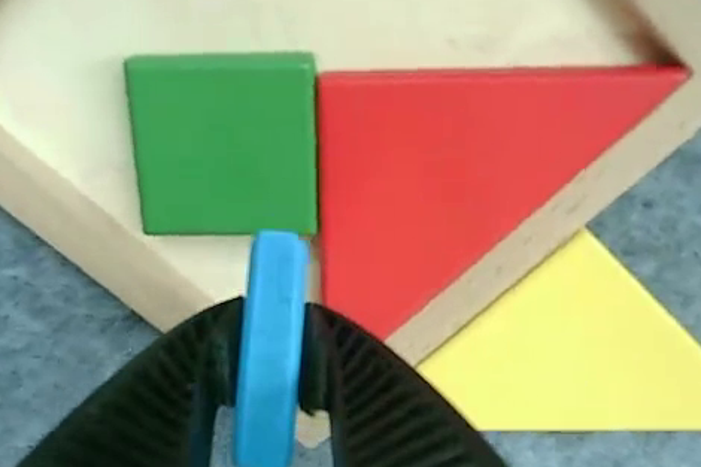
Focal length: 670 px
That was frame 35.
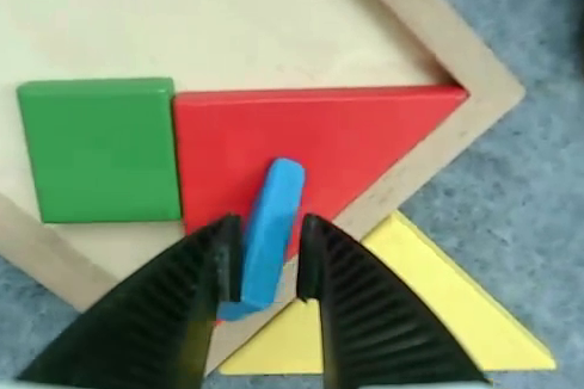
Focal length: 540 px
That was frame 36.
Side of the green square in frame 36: left.
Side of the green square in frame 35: left.
